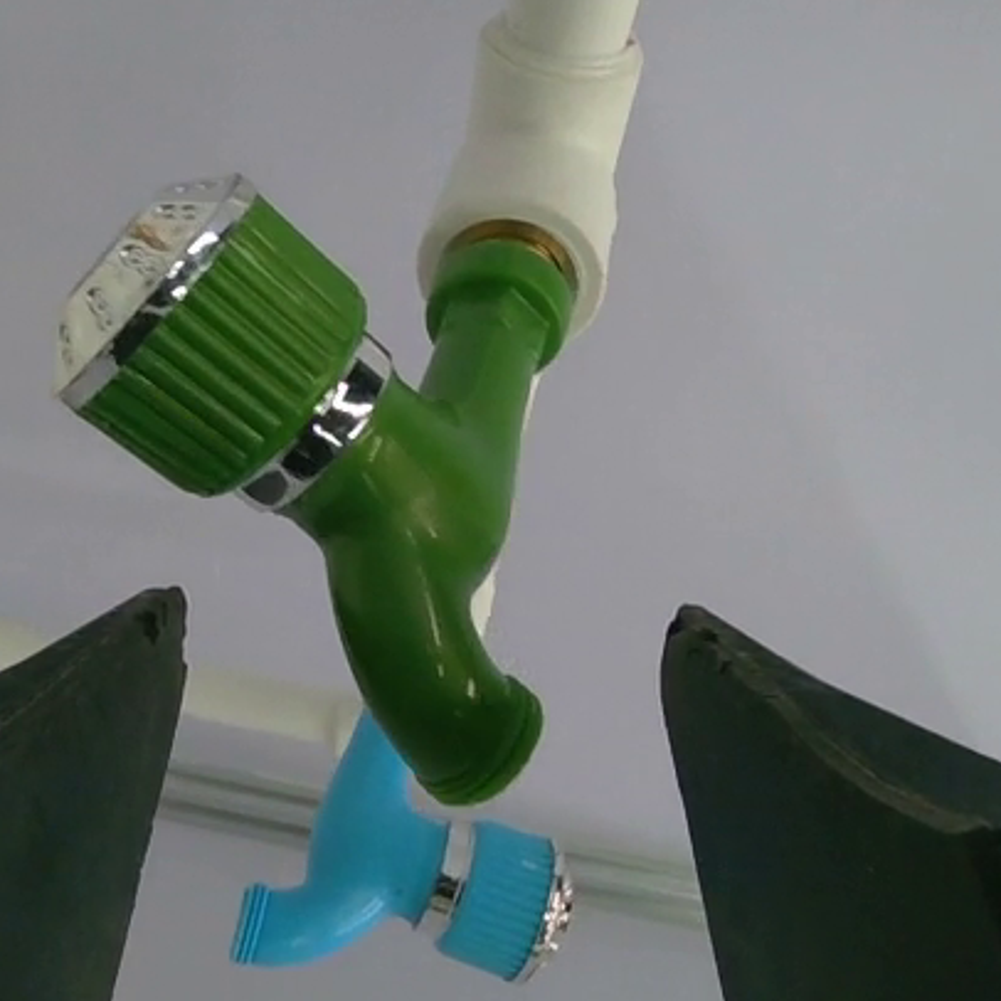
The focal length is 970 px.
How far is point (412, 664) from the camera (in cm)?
13.2
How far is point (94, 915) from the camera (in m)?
0.110
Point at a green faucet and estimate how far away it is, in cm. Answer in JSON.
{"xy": [220, 351], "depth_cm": 12.0}
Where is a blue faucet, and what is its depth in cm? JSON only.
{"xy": [484, 886], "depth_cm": 24.7}
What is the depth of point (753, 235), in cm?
51.7
